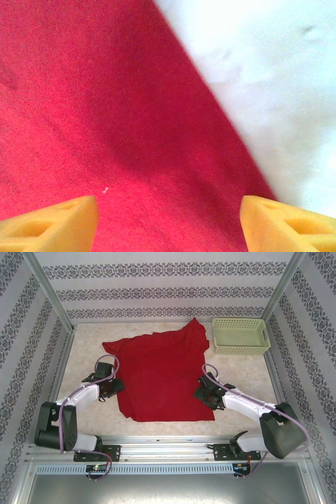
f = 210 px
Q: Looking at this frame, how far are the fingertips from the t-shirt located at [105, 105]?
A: 6.3 centimetres
